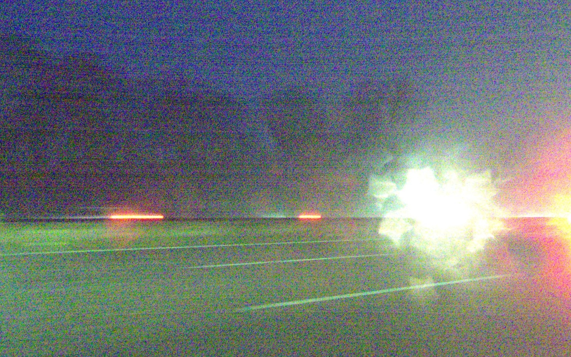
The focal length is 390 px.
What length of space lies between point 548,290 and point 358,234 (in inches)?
406

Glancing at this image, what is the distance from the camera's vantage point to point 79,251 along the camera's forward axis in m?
10.8

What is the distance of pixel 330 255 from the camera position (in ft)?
35.0

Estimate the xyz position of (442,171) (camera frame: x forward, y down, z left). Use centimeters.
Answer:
(2096, -37, -853)

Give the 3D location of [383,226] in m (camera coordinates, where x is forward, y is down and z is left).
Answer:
(17.90, 2.16, -4.57)

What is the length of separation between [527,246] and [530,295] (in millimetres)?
8808

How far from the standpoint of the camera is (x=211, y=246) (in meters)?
12.1

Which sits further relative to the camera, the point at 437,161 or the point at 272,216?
the point at 437,161

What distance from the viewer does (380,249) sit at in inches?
476

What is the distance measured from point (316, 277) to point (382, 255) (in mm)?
3717

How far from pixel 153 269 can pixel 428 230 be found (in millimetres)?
14514

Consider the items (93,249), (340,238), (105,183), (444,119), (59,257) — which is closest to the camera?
(59,257)

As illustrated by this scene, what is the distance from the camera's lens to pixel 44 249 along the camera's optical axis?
11.0 m

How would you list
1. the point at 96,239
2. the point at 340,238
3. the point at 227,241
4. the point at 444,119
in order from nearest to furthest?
the point at 96,239
the point at 227,241
the point at 340,238
the point at 444,119

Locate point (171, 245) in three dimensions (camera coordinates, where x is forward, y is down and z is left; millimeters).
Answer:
(12162, 2008, 3527)

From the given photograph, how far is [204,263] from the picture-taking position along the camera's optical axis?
8.99 m

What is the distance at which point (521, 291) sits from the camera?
6520 millimetres

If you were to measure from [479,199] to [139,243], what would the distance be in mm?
16535

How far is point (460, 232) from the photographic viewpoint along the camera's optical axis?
65.7 feet

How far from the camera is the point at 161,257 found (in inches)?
386

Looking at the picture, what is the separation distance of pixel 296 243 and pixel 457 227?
11.3 meters

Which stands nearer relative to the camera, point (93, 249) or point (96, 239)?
point (93, 249)
